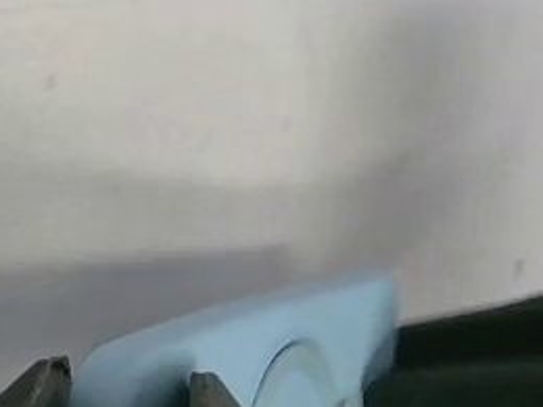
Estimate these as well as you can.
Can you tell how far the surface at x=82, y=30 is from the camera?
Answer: About 19.2 cm.
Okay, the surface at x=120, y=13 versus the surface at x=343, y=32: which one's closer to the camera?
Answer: It looks like the surface at x=120, y=13 is nearer.
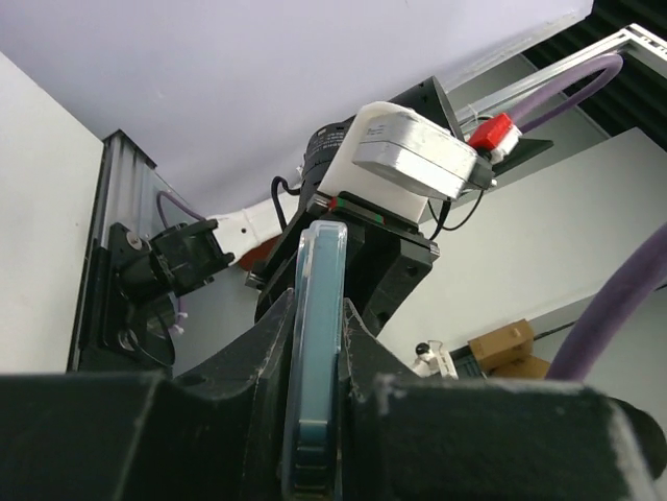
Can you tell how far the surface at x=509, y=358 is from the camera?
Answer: About 215.7 cm.
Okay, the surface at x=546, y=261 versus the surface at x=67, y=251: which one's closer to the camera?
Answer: It looks like the surface at x=67, y=251 is nearer.
